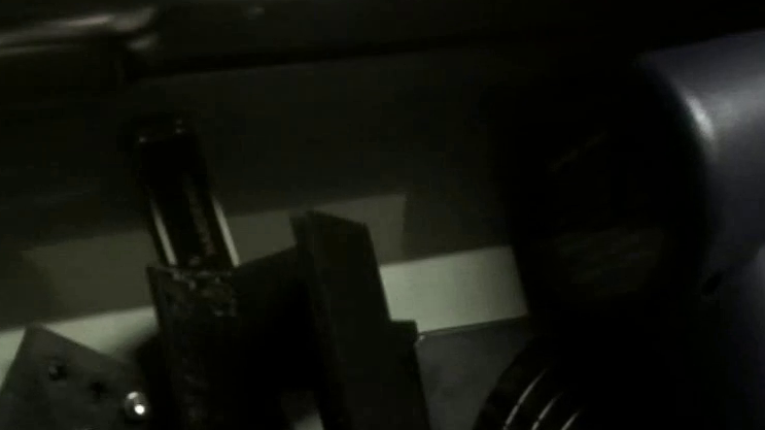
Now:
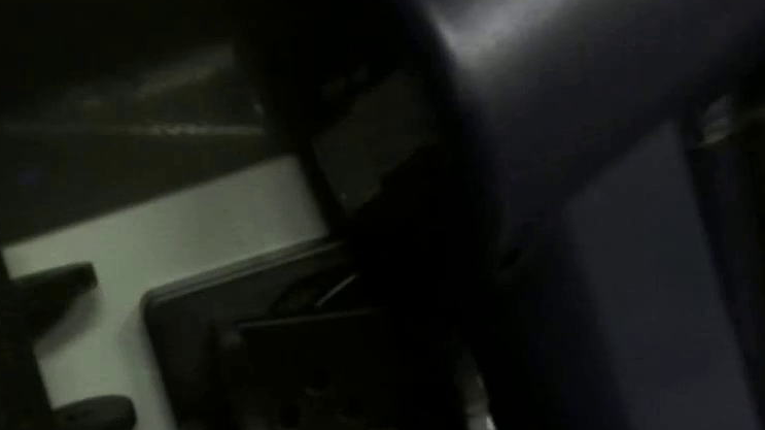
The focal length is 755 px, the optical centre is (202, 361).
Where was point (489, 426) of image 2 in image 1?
moved
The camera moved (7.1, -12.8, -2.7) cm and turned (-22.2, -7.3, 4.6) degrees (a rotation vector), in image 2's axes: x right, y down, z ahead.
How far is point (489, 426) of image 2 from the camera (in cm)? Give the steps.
In image 1: it moved, so can't triangulate
Depth by eye ≈ 13.1 cm
